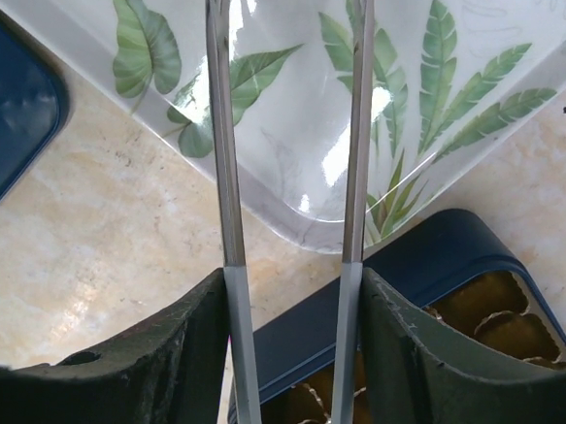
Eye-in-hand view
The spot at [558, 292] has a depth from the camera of 26.4 cm.
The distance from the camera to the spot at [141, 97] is 20.2 cm.
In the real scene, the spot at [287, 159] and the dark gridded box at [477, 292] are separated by 12.0 cm, point to point.
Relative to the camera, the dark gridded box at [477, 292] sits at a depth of 20.9 cm.
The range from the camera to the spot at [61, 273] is 26.0 cm.
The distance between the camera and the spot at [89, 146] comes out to 22.6 cm.
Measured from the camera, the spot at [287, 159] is 22.3 cm away.
